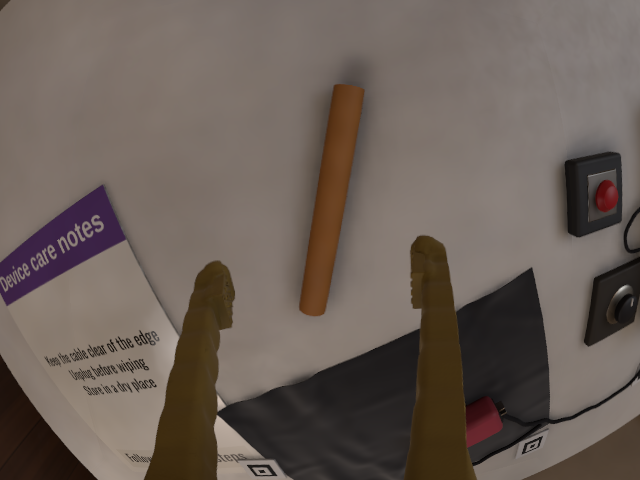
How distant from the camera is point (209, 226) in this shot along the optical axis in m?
0.319

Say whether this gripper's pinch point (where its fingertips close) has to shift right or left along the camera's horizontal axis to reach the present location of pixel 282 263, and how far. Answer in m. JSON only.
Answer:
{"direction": "left", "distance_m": 0.039}

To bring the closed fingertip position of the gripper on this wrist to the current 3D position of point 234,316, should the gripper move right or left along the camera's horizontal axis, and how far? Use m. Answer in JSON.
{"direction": "left", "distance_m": 0.097}

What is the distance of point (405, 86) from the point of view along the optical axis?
273 mm

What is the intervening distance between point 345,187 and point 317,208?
0.031 meters

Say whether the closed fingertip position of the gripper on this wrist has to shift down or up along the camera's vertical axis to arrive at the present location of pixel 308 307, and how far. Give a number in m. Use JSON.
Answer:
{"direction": "down", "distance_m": 0.051}

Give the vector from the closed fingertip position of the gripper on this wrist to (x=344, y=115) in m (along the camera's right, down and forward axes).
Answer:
(0.021, -0.121, 0.085)

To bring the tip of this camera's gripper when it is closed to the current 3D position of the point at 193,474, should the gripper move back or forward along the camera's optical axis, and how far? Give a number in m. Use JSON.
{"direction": "back", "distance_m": 0.121}

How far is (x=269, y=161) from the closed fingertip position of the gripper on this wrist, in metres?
0.162

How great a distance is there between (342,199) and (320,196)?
0.020m

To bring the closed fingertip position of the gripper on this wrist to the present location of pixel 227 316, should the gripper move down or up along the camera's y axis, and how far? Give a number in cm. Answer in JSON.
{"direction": "down", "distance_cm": 1.9}

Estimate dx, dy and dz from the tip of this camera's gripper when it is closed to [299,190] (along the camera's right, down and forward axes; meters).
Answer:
(-0.020, -0.063, 0.133)

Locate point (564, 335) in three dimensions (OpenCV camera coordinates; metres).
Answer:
(0.351, 0.137, 0.354)

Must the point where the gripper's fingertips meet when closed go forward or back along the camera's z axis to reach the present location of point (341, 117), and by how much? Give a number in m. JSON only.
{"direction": "forward", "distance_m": 0.085}

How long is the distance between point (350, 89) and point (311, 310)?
0.688 feet

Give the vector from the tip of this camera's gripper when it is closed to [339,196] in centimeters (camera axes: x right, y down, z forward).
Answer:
(1.7, -5.4, 10.8)

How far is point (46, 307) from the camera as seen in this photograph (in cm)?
36.0

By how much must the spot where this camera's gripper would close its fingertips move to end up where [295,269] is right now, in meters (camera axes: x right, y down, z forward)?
(-0.025, 0.015, 0.158)

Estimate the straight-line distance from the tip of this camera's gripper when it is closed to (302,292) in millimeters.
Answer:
149

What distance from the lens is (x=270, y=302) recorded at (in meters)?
0.343
